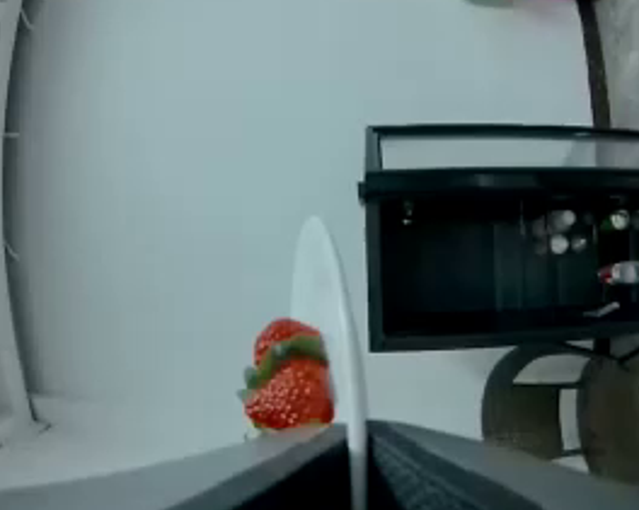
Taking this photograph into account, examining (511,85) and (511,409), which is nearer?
(511,409)

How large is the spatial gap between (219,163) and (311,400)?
4.432 ft

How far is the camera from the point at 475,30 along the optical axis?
1204 mm

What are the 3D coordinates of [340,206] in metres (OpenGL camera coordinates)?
(0.074, 0.177, -1.328)

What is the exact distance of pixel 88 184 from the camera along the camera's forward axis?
143.7 cm

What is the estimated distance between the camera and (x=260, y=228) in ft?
4.489

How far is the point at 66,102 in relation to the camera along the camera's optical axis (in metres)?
1.417

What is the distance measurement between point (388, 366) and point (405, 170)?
856 millimetres

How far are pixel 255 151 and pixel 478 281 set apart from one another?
91.4 centimetres

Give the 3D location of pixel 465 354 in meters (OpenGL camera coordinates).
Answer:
(0.550, -0.384, -1.304)

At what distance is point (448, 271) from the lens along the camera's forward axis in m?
1.050

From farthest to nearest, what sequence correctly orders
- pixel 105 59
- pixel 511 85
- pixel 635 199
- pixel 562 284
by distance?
pixel 105 59 → pixel 511 85 → pixel 562 284 → pixel 635 199

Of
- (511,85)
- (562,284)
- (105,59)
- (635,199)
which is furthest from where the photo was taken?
(105,59)

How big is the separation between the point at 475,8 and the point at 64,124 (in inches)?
71.59

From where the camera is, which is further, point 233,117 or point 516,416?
point 233,117

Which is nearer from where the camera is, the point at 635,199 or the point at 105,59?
the point at 635,199

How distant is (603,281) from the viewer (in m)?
0.937

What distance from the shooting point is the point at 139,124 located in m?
1.386

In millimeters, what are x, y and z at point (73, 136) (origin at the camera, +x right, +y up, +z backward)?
(-1087, 503, -1426)

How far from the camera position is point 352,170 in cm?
131.1

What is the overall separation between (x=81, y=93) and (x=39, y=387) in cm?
141.3

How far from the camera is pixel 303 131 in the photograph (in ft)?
4.321

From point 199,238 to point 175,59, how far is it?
73.8 centimetres
